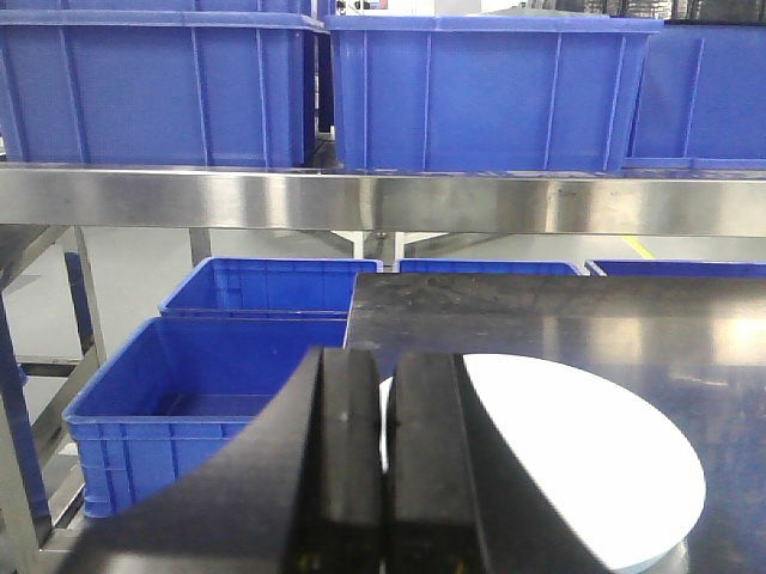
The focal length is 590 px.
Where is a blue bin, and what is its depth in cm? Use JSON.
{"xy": [448, 92], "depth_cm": 63.8}
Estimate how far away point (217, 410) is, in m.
1.149
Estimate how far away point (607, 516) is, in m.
0.308
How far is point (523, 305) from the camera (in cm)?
56.0
